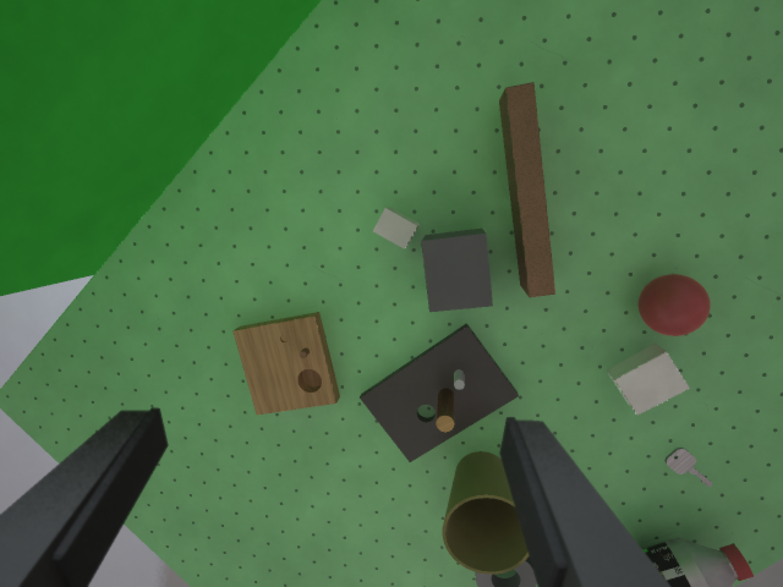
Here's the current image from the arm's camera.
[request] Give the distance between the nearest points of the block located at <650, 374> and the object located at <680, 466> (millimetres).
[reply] 68
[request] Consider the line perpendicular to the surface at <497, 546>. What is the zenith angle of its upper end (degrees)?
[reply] 82
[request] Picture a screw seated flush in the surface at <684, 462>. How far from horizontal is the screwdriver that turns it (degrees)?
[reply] 90
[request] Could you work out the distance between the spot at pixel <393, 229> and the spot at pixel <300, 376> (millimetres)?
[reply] 195
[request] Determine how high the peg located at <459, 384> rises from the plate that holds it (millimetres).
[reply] 28
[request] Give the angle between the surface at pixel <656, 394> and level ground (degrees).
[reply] 0
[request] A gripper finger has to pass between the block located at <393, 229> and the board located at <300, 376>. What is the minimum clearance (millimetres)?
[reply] 110
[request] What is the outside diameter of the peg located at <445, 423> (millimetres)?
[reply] 17
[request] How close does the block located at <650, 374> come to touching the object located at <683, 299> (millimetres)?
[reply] 17
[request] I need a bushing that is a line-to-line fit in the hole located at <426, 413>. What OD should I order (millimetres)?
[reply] 20
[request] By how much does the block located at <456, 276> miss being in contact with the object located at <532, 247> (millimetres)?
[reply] 30
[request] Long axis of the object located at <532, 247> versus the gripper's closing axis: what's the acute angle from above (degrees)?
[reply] 78
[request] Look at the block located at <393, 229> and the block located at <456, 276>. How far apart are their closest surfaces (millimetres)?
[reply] 10
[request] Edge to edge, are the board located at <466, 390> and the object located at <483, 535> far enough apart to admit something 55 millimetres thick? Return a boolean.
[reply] false
